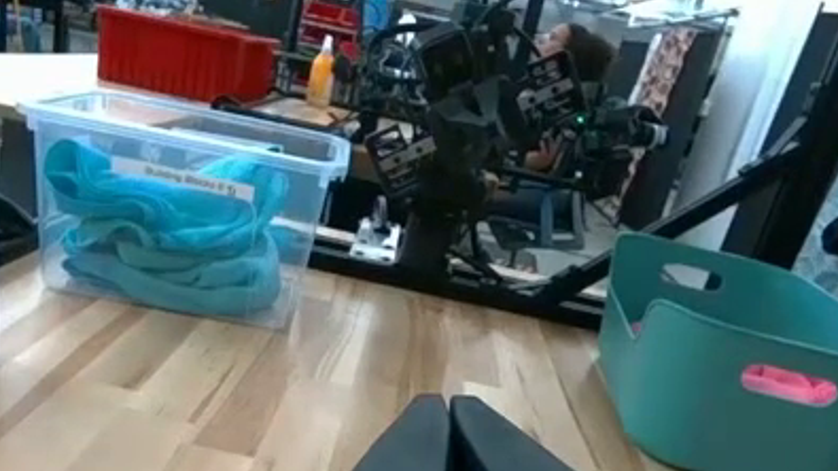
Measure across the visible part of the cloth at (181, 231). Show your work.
Actual size ≈ 15.9 cm
Edge pixels: (79, 221), (277, 241)
Size in pixels = √((277 - 79)² + (241 - 221)²) = 199 px
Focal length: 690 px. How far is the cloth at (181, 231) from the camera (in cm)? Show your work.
Distance from the camera = focal length · actual size / size in pixels = 690 · 15.9 / 199 = 55.1 cm
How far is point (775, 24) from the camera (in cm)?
430.9
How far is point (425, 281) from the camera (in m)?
0.77
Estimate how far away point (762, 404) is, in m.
0.47
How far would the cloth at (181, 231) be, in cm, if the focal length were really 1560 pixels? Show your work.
Distance from the camera = focal length · actual size / size in pixels = 1560 · 15.9 / 199 = 124.6 cm
